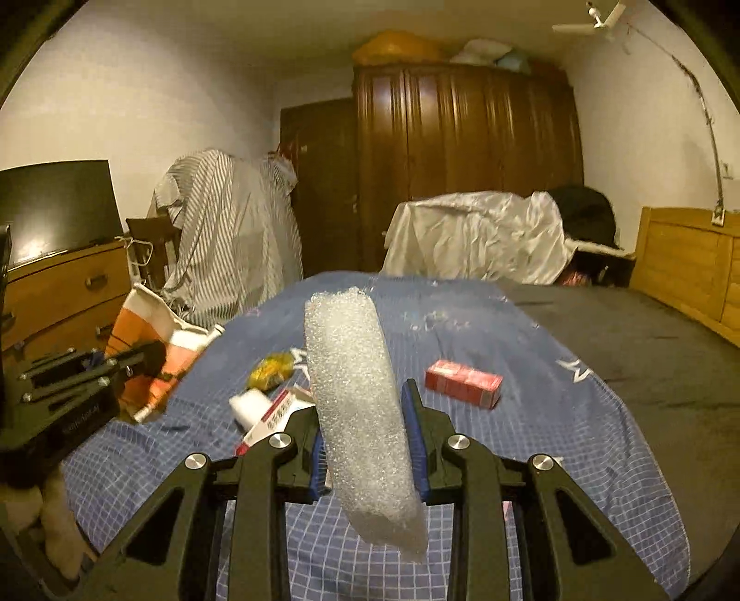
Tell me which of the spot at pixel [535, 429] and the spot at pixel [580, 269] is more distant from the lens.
the spot at pixel [580, 269]
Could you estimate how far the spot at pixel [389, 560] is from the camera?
0.17 m
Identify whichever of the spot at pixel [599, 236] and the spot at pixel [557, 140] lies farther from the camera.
the spot at pixel [557, 140]
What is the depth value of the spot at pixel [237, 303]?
1.41 m
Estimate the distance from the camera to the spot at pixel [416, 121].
1.79 m
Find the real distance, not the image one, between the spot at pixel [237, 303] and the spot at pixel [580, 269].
1.91 m
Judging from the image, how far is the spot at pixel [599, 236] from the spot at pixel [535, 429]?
1.65 m
